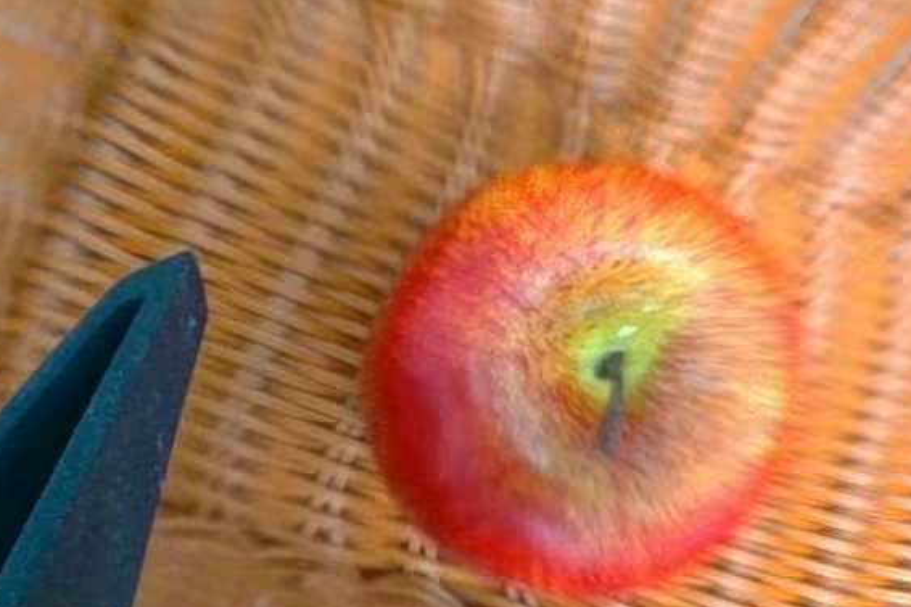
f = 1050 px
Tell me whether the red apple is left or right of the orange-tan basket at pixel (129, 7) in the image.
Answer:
right
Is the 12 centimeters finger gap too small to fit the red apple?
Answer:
no
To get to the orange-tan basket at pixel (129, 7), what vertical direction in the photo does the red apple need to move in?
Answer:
up
